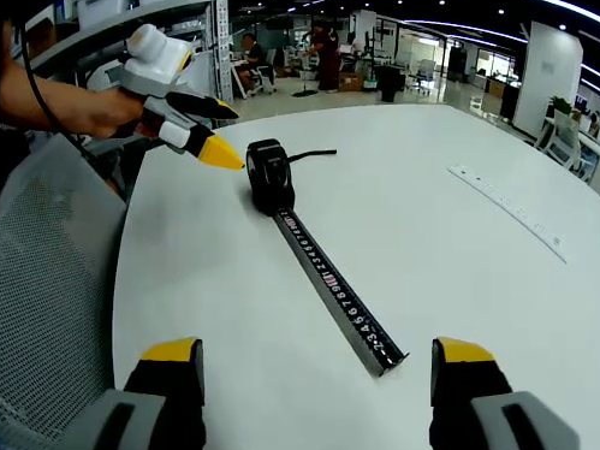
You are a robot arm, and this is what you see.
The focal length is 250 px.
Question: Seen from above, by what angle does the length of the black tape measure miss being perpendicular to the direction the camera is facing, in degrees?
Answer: 63

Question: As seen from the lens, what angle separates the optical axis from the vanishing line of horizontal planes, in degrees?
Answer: 41

